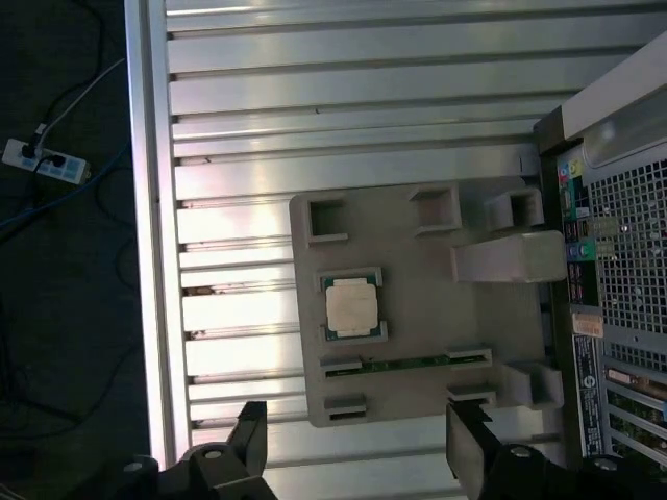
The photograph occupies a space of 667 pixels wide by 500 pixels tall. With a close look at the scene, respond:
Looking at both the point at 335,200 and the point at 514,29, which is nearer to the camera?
the point at 335,200

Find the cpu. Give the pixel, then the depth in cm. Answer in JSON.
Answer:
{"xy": [351, 308], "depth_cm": 35.0}

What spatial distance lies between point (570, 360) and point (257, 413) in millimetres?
318

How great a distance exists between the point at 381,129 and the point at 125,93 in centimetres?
107.1

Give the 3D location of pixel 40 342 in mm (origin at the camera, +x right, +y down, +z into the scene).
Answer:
(-806, 238, 1128)

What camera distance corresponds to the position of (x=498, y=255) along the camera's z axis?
0.881 feet

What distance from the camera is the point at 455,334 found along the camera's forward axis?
365 millimetres

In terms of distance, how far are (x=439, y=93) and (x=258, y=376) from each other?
0.31m

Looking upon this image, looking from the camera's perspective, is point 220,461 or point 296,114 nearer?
point 220,461

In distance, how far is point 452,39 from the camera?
383 millimetres

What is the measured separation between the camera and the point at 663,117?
251mm

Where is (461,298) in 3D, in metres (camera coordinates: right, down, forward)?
(0.115, 0.038, 0.367)

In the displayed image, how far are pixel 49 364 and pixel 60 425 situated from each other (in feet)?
0.57

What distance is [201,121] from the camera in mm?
377

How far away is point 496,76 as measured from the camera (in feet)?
1.25

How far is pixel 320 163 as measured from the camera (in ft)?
1.23

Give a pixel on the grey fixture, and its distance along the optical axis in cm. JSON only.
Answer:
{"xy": [427, 314], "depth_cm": 36.5}

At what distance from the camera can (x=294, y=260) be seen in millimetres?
364
